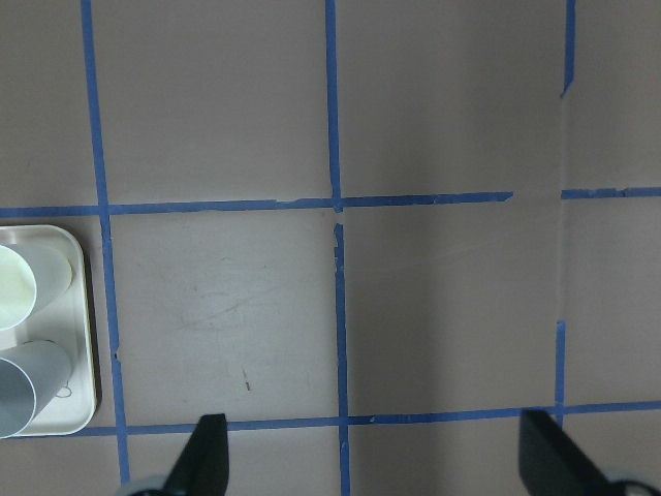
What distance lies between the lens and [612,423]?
53.9 centimetres

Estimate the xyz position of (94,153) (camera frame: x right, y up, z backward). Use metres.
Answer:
(-0.242, 0.098, -0.486)

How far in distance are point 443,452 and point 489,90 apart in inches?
15.52

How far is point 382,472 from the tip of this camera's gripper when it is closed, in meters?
0.424

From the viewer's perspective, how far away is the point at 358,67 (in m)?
0.485

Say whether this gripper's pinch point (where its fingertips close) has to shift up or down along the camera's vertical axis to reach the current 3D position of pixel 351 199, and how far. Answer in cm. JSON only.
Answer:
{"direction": "up", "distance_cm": 11.0}

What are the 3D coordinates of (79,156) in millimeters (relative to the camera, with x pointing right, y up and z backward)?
(-258, 95, -486)

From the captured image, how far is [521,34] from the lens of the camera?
486 millimetres

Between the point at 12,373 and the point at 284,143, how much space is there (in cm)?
35.9

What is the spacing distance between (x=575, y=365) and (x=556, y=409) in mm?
55

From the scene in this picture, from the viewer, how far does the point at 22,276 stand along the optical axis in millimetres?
484

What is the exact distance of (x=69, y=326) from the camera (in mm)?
503

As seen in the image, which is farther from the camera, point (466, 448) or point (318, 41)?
point (466, 448)

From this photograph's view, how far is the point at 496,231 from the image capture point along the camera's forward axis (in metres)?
0.509

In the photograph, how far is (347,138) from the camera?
49.2cm

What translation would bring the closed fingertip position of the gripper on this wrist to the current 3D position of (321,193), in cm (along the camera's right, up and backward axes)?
(-2.4, 11.6, -33.8)

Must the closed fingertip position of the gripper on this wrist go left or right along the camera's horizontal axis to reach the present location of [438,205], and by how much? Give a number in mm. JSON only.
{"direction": "right", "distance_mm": 98}

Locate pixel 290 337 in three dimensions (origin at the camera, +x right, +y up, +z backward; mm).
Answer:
(-46, -94, -515)

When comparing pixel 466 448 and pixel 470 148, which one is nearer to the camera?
pixel 470 148

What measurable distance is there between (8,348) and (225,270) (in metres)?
0.218

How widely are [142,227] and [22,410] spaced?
20.9 centimetres

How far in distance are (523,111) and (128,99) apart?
40.2cm

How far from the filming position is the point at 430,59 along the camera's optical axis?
48.6cm

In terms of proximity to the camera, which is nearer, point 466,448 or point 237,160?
point 237,160

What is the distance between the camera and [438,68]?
48.7 cm
